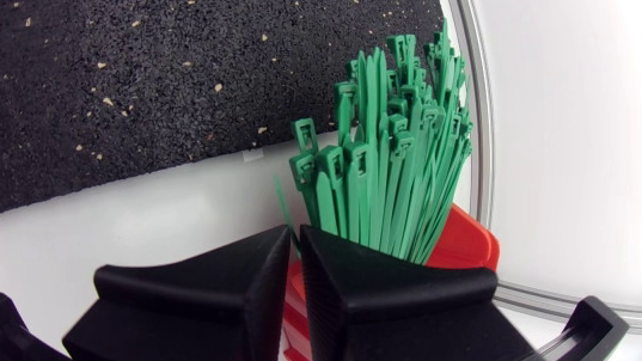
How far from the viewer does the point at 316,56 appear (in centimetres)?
18.2

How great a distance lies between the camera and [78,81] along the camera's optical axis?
0.090 meters

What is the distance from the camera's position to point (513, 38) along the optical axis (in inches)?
13.08

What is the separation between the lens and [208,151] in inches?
5.66

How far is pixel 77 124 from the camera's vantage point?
0.094 meters

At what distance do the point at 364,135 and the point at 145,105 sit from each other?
0.365 ft

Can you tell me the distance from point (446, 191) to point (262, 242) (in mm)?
143

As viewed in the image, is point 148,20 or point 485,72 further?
point 485,72

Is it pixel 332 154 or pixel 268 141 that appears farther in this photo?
pixel 268 141

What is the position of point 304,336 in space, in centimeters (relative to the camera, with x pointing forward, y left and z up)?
(15.0, 0.8, -9.8)

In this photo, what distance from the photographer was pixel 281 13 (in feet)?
0.521

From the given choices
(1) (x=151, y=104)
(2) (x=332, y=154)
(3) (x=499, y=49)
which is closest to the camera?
(2) (x=332, y=154)

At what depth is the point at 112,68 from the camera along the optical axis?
101 millimetres

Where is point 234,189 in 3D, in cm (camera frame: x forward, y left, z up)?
(16.9, 5.5, -0.6)

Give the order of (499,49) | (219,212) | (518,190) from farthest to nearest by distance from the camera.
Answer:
(518,190) > (499,49) > (219,212)

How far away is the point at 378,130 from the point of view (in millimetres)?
106

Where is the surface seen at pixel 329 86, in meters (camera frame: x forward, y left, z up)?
(0.192, -0.007, 0.069)

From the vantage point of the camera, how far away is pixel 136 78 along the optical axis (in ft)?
0.364

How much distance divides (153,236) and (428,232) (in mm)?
180

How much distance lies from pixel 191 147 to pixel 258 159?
5.0 cm

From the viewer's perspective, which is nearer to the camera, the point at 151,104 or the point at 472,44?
the point at 151,104

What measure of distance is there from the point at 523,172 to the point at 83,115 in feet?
1.879

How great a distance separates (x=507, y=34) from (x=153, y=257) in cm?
55.7
